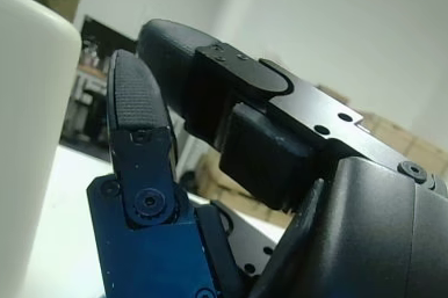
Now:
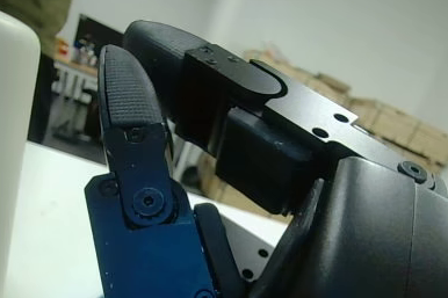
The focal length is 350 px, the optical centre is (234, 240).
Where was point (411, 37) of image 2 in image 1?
[411, 54]
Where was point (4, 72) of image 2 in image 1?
[49, 67]
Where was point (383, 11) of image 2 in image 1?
[384, 27]
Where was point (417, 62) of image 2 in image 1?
[415, 78]
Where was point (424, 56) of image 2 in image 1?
[422, 73]
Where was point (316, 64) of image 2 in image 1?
[317, 76]
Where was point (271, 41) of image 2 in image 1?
[273, 51]
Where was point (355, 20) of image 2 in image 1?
[357, 35]
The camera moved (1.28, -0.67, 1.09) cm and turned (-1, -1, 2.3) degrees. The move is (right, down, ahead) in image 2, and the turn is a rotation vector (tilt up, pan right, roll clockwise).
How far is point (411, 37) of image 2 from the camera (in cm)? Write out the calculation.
In image 1: (411, 54)
Lens distortion: small
Corrected for the turn = (411, 54) rotated by (1, 1, -2.3) degrees = (413, 37)
Shift in x = 413 − 411 = 2 px, too small to triangulate
Depth by eye ≈ 323.0 cm
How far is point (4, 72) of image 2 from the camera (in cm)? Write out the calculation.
In image 1: (49, 67)
Lens distortion: small
Corrected for the turn = (49, 67) rotated by (1, 1, -2.3) degrees = (48, 68)
Shift in x = 48 − 4 = 44 px
Pixels from centre = 48 − 234 = -186 px
Depth = (focal length × move right − pixels from centre × move ahead) / shift = (350 × 1.28 − (-186) × 1.09) / 44 = (448 − (-202.74)) / 44 = 650.74 / 44 = 14.8 cm
